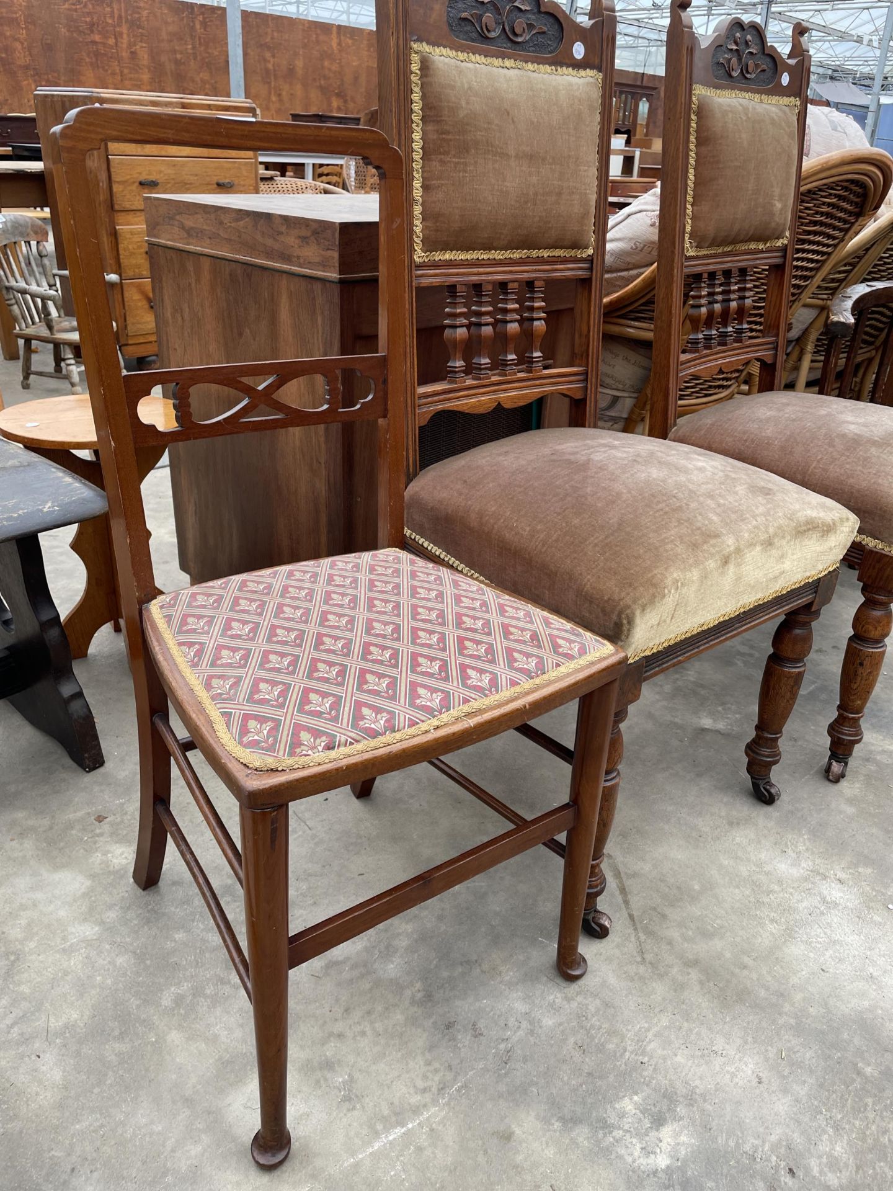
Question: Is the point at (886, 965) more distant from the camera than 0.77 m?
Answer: yep

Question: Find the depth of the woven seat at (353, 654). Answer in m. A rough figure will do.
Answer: 1.0 m

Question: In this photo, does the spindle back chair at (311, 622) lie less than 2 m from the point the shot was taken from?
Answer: yep

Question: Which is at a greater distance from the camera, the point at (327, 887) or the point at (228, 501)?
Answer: the point at (228, 501)

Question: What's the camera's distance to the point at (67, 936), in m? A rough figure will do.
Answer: 1.2 m

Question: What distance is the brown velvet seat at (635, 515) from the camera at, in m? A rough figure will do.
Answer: 1.1 m

